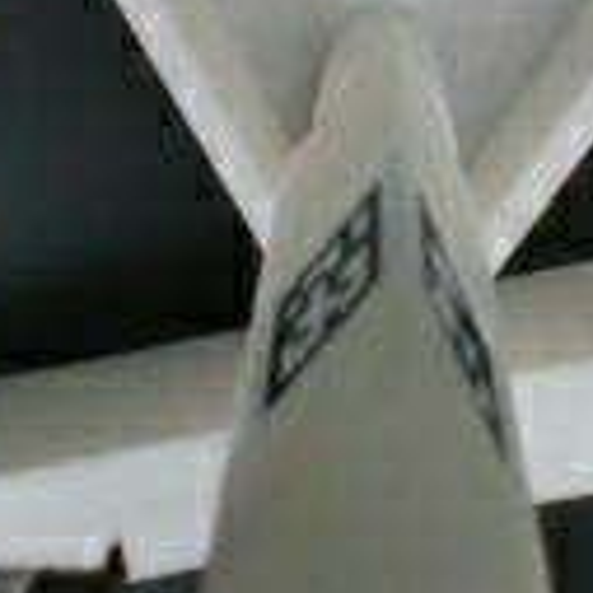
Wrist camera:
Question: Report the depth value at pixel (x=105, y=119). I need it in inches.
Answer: 7.7 in.

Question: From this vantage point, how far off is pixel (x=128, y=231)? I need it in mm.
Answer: 202 mm.

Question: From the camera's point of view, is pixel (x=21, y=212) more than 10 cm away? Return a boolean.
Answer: True

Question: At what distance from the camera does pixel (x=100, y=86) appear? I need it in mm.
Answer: 193 mm.

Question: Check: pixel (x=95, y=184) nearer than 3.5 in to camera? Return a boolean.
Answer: False

